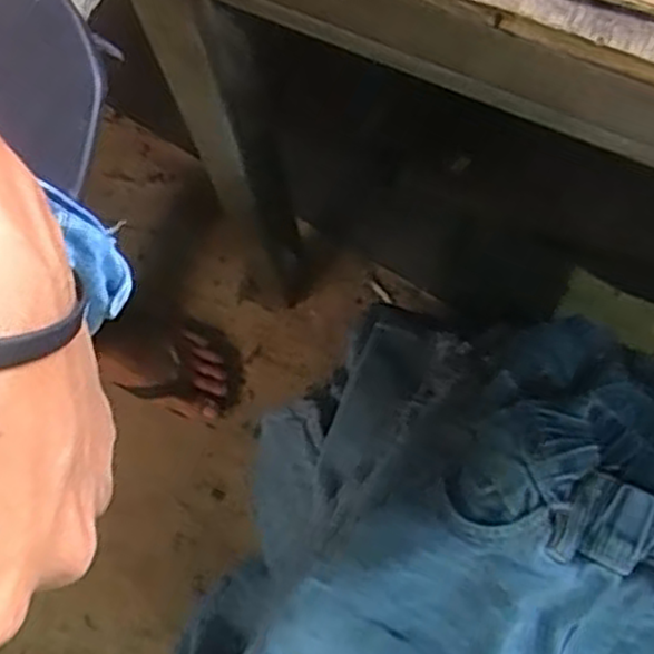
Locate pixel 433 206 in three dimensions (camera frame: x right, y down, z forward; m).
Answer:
(0.137, -0.158, 1.069)

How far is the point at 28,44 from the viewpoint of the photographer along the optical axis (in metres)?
0.27

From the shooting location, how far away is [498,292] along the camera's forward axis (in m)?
1.09

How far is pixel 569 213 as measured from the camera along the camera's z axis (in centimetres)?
97.1

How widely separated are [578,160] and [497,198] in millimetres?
123

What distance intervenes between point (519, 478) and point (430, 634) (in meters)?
0.15

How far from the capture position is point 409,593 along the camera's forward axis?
0.55 metres

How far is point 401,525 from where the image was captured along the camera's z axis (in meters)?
0.53

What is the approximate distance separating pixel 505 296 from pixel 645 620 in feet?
2.00

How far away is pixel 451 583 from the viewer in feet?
1.74

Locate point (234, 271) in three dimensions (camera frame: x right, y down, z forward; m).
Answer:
(-0.122, -0.077, 1.102)

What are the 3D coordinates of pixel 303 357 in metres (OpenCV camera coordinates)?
(-0.031, 0.035, 1.097)

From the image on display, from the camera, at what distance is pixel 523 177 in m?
0.97

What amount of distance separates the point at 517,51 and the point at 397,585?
13.66 inches

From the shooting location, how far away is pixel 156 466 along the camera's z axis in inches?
42.43

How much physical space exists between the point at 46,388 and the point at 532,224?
0.86 meters

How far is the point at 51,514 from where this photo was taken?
0.738 ft
